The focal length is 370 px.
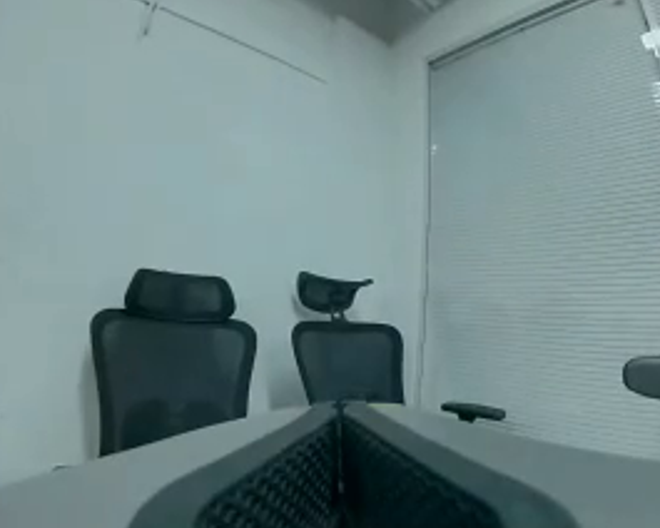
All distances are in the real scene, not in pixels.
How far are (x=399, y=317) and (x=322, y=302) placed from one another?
1.401 ft

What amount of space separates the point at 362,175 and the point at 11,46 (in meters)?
1.56

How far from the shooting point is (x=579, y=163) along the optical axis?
47.34 inches

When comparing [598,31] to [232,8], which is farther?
[232,8]

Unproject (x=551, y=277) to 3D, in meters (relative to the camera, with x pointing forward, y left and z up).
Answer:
(1.265, -0.806, -0.063)

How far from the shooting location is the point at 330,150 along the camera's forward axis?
1.72 meters

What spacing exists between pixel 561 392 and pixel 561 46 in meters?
1.35

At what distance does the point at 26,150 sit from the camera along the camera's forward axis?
0.96 metres

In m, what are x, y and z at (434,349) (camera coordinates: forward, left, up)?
(1.634, -0.461, -0.385)

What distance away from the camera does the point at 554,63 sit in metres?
1.27

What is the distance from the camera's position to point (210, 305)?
1.20 m

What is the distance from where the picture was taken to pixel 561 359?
1.21 metres

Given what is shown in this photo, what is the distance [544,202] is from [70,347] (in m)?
1.72

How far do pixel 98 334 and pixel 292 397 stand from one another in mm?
844

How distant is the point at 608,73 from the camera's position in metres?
1.10

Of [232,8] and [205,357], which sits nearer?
[205,357]

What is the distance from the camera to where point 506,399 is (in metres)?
1.35

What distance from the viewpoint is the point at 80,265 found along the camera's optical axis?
1.08m

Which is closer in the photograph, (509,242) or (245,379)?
(245,379)

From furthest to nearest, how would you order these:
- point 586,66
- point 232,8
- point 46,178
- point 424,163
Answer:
1. point 424,163
2. point 232,8
3. point 586,66
4. point 46,178

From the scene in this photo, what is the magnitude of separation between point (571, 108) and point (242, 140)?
130.7cm

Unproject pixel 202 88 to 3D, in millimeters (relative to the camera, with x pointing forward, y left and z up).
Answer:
(1336, 502, 682)

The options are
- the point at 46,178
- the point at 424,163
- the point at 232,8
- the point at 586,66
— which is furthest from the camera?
the point at 424,163
